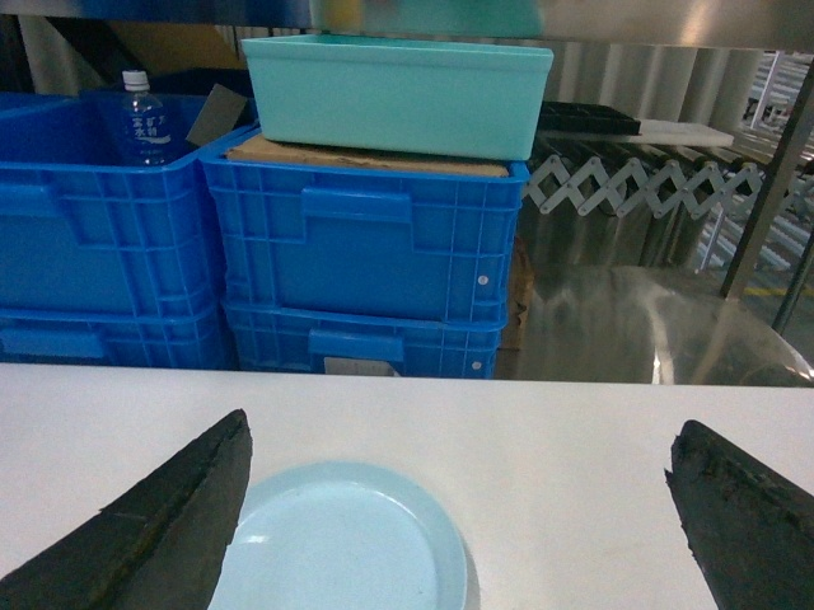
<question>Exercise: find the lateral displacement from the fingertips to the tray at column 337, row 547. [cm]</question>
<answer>Left by 6.7 cm</answer>
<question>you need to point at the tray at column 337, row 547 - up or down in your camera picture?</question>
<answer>Down</answer>
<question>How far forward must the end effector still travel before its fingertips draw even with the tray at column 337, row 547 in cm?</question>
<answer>Approx. 15.4 cm</answer>
